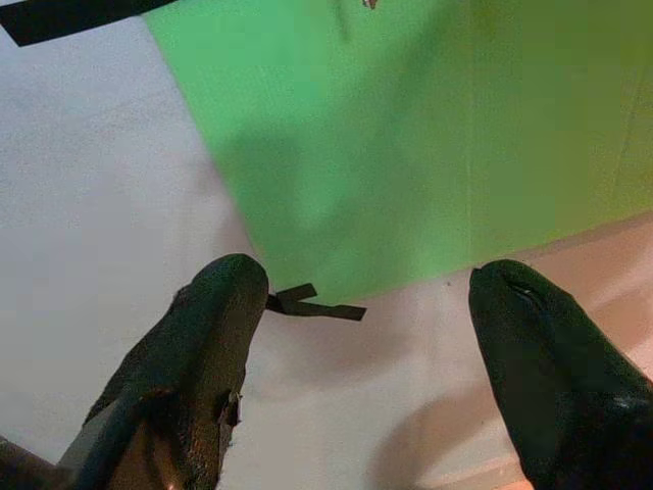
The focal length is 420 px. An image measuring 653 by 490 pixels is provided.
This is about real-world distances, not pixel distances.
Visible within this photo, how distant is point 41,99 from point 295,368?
305 mm

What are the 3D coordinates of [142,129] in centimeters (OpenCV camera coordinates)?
(-11.0, -6.7, 24.4)

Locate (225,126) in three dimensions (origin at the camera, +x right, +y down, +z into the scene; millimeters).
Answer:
(-63, -72, 253)

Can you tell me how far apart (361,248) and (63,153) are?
213 mm

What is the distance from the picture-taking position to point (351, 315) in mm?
386

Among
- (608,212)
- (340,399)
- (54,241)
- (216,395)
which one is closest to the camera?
(216,395)

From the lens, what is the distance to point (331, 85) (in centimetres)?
25.2

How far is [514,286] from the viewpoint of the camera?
0.267 feet

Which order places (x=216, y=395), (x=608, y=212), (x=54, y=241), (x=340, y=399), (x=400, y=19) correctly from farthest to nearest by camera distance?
1. (x=340, y=399)
2. (x=608, y=212)
3. (x=54, y=241)
4. (x=400, y=19)
5. (x=216, y=395)

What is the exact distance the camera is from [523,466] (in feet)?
0.245

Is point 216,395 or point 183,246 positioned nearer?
point 216,395

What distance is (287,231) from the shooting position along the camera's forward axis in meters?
0.312

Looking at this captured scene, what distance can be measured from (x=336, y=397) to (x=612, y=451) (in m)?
0.437

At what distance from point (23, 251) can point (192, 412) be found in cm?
28.3

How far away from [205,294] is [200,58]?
7.56 inches

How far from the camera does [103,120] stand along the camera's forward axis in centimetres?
23.6

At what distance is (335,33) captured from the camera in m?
0.232

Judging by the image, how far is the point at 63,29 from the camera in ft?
0.669

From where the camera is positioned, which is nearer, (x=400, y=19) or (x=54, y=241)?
(x=400, y=19)

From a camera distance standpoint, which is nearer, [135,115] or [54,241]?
[135,115]

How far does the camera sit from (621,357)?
0.212 feet

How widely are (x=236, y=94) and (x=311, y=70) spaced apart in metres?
0.046

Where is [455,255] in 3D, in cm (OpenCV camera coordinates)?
(11.1, 1.0, 36.6)
